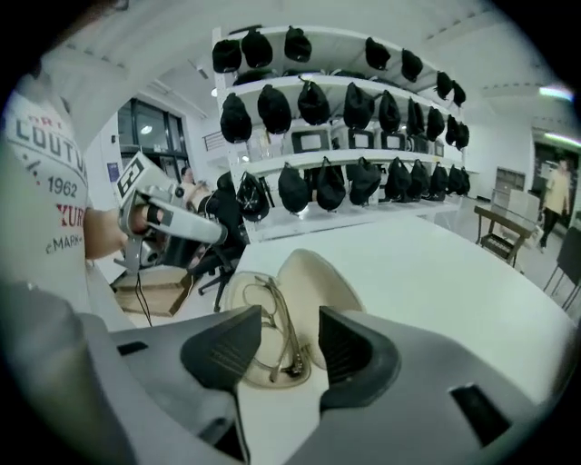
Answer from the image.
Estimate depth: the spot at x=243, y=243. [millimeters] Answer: 1201 mm from the camera.
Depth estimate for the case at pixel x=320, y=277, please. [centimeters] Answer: I'd estimate 17.5 cm.
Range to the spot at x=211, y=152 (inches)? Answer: About 186.5 in from the camera.
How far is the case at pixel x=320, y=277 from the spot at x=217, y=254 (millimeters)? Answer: I get 984 mm.
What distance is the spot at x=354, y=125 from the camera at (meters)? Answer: Roughly 0.558 m.
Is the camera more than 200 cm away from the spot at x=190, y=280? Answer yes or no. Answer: No.
